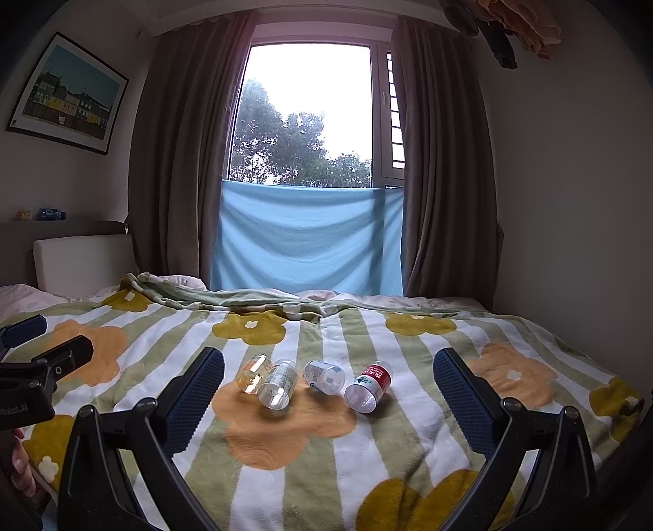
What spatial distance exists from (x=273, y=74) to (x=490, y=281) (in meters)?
1.87

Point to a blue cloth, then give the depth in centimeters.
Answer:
[306, 241], 137.8 centimeters

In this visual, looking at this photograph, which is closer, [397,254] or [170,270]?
[170,270]

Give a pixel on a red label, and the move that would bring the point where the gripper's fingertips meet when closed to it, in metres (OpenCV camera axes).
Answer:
[376, 373], offset (0.098, 0.150, 0.340)

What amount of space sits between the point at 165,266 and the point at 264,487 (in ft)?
4.07

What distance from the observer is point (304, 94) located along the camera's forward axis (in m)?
1.26

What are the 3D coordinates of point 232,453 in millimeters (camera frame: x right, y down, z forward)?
(-147, 270, 301)

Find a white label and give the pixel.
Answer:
(283, 376)

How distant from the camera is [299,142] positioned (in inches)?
51.81

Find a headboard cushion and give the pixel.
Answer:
[82, 262]

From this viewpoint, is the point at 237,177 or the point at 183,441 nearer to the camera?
the point at 183,441

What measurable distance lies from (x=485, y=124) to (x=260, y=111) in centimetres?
138.0

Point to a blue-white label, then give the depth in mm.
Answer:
(325, 376), 461 mm

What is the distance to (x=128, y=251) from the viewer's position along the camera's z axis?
105.0 cm

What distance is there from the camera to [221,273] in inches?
54.23

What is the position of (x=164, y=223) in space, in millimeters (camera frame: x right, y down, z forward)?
(-860, -297, 1107)

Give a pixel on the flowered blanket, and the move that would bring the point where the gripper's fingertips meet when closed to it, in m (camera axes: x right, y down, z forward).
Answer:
(286, 458), offset (-0.063, 0.235, 0.179)

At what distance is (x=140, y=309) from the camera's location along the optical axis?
733mm

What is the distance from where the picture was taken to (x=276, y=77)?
3.993 ft

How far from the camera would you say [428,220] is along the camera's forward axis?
3.862ft

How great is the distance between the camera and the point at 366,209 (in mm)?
1372

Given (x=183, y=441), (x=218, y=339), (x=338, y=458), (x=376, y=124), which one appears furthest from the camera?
(x=376, y=124)

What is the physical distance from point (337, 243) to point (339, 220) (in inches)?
5.07
